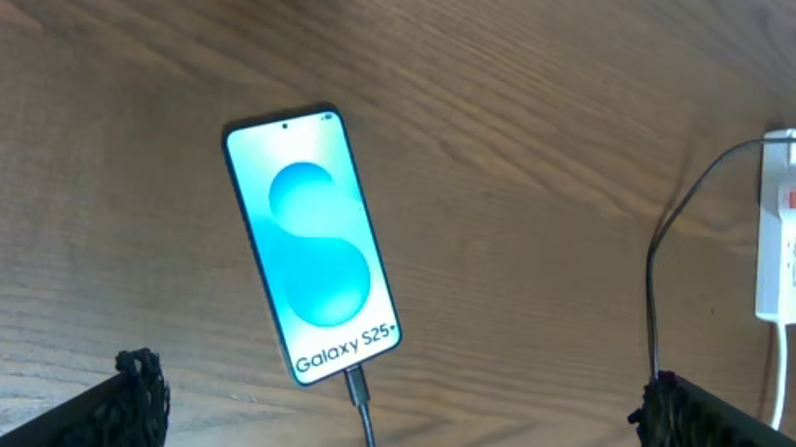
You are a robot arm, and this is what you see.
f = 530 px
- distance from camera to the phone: 311 mm
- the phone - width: 73 mm
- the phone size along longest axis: 161 mm
